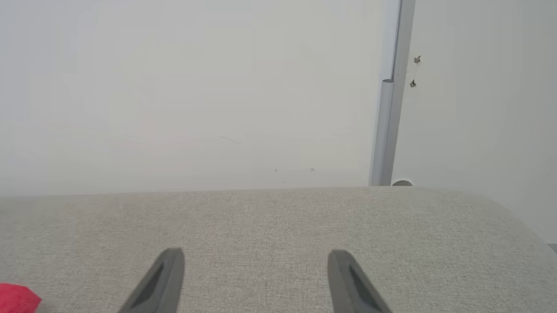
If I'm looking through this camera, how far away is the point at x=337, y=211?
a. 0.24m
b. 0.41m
b.
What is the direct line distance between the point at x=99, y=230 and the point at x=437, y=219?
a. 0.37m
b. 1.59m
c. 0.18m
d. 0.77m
a.
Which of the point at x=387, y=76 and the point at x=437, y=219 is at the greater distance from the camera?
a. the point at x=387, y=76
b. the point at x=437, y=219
a.
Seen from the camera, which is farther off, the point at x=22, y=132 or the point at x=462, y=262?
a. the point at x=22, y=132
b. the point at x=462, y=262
a.
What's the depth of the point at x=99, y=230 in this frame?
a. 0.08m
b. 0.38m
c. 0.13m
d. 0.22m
b.
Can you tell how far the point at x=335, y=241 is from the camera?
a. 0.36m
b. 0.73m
a.
